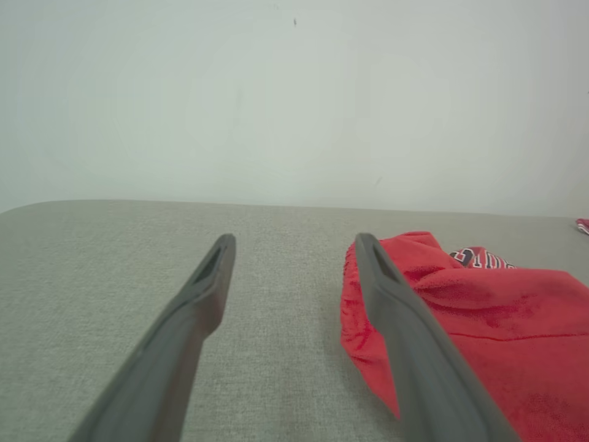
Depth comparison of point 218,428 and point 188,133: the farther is point 188,133.
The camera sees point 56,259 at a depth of 11.2 in.
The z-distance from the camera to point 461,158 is 22.9 in.
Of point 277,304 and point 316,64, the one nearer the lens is point 277,304.
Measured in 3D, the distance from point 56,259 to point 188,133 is 11.8 in.
